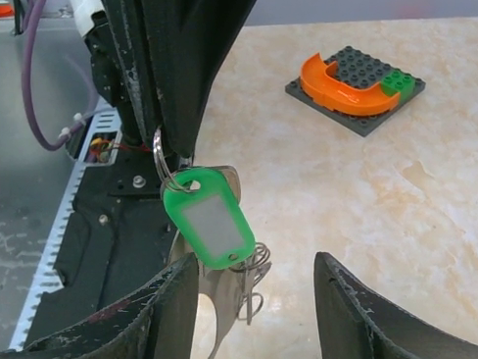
Suppose a calibration error shifted a marker from the green-headed tag located at column 210, row 217 to the orange arch. In which direction is the shift, right or left?
Right.
Would the green-headed tag located at column 210, row 217 take up less of the picture if it were relocated to the orange arch's position?
Yes.
For a person standing opposite the camera and facing it, which side of the green-headed tag located at column 210, row 217 is the orange arch on from their point of view, right or left?
Left.
